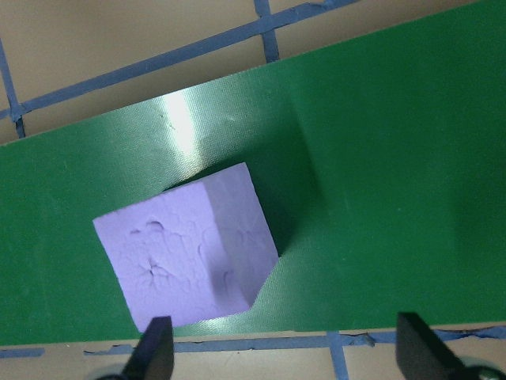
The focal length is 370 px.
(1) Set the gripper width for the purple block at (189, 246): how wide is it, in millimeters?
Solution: 83 mm.
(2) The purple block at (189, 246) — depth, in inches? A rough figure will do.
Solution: 6 in.
